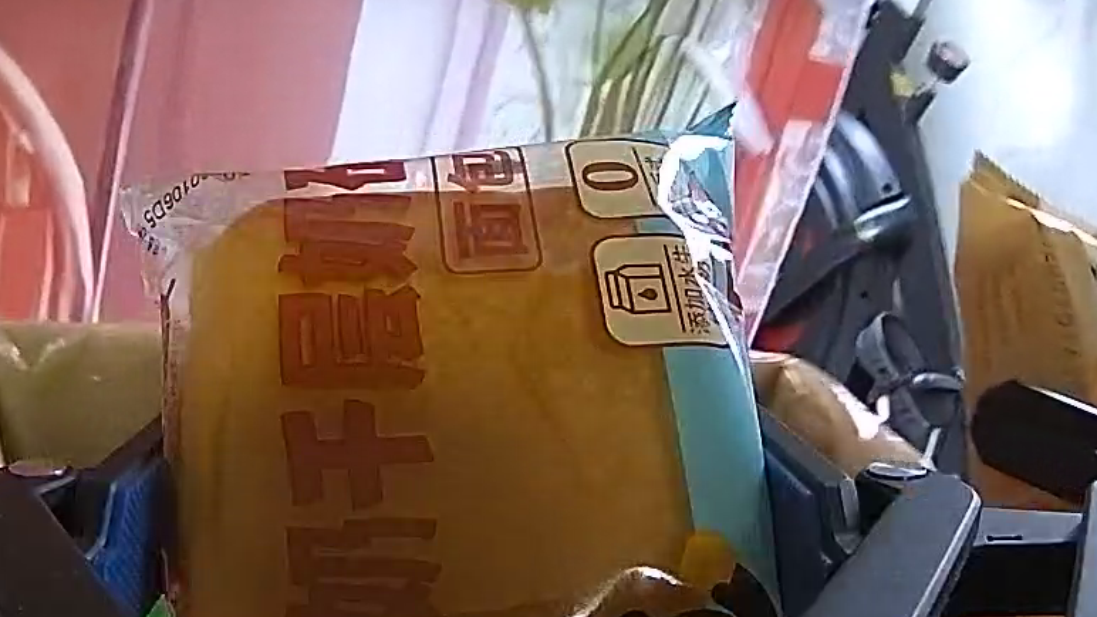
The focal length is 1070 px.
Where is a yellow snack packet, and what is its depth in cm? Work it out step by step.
Location: (463, 420)
Endpoints: (174, 473), (757, 420)
Apparent span = sqrt((757 - 174)^2 + (473 - 420)^2) = 585 px
Real span: about 6.8 cm
Depth = focal length * real span / apparent span = 1070 * 6.8 / 585 = 12.4 cm
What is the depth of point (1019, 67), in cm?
140.1
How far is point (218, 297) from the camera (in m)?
0.126
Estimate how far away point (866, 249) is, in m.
1.298
